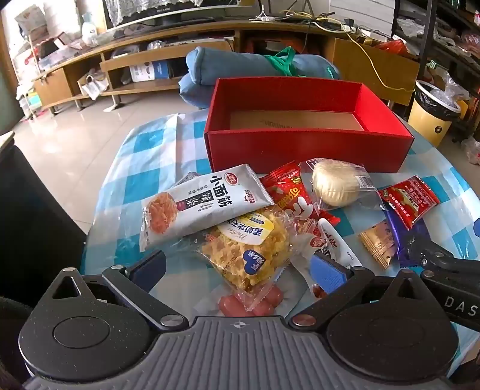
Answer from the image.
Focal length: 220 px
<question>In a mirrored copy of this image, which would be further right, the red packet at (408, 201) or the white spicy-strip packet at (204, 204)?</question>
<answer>the white spicy-strip packet</answer>
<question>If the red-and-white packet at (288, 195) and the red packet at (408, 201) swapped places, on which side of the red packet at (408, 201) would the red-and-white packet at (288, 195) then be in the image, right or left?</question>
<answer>right</answer>
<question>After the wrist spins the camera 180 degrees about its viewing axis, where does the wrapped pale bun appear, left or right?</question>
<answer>left</answer>
